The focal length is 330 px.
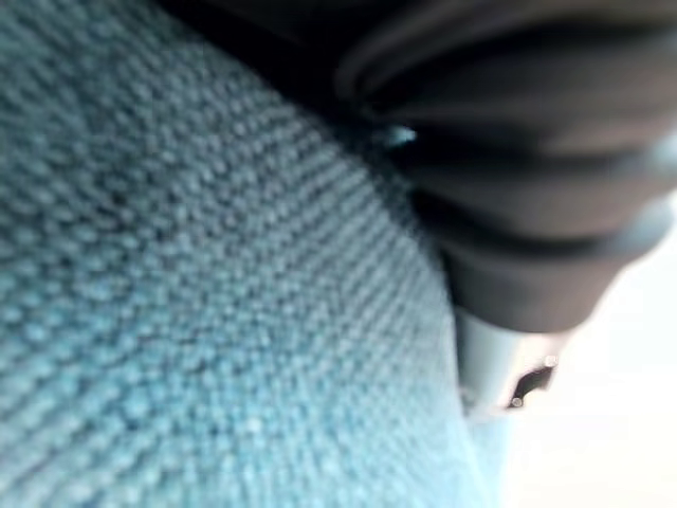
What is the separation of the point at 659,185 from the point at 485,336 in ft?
0.184

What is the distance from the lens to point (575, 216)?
68mm

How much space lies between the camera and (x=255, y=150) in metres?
0.070

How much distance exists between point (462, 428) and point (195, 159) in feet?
0.350

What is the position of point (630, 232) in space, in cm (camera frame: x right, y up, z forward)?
(6.2, 0.9, 7.1)

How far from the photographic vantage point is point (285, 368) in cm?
6.5

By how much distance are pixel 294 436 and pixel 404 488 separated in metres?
0.050

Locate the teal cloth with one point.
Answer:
[213, 319]

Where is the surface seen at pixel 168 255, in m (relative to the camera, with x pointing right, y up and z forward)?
(-0.030, 0.003, 0.057)

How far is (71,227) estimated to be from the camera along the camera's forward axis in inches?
1.96

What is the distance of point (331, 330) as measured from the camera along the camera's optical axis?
0.073m

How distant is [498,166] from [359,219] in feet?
0.107

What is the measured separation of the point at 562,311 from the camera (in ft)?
0.291

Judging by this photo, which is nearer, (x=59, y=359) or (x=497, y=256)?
(x=59, y=359)

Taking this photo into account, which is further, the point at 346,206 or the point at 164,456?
the point at 346,206

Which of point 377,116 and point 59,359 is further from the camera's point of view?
point 377,116

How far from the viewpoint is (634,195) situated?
6.4 cm

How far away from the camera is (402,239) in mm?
90
